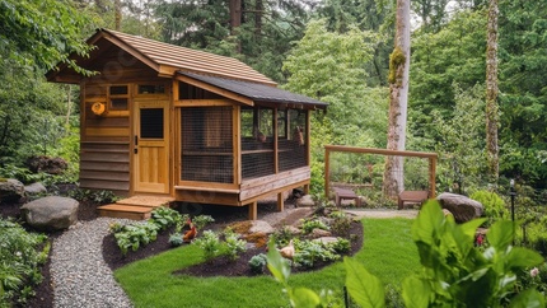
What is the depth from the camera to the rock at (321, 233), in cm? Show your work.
Edges: (309, 235), (331, 232)
Actual size across the view ≈ 33.5 cm
Apparent size = √((331 - 309)² + (235 - 232)²) = 22 px
Focal length ≈ 430 px
Distance = focal length × actual size / apparent size = 430 × 33.5 / 22 = 654.8 cm
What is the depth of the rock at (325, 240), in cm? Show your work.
Edges: (313, 240), (337, 239)
Actual size across the view ≈ 36.2 cm
Apparent size = √((337 - 313)² + (240 - 239)²) = 24 px
Distance = focal length × actual size / apparent size = 430 × 36.2 / 24 = 648.6 cm
